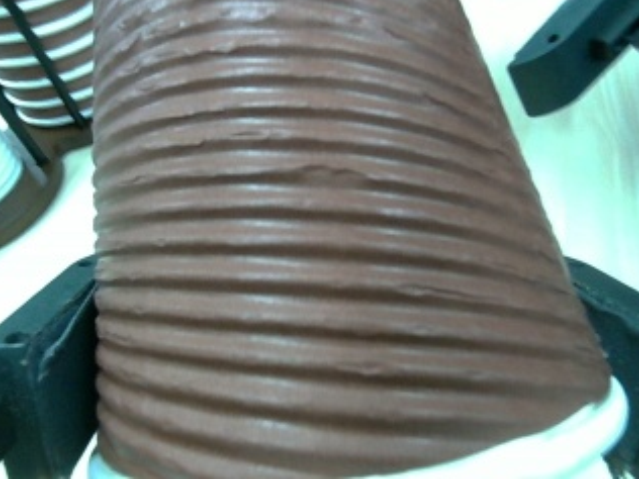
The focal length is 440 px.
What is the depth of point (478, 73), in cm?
6.7
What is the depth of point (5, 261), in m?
0.237
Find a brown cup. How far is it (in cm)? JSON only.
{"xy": [324, 245], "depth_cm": 5.0}
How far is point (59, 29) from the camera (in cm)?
25.1
